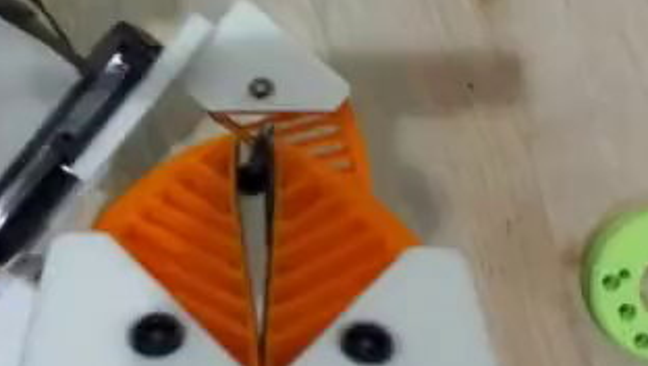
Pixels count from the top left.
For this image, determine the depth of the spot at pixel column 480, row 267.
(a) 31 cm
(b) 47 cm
b
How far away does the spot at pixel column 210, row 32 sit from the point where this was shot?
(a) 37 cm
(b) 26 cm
b
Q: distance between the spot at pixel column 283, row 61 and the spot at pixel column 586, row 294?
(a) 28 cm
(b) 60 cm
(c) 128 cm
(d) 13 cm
a
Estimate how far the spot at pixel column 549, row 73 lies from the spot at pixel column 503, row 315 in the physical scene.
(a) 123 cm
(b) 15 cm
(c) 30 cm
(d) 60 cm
b
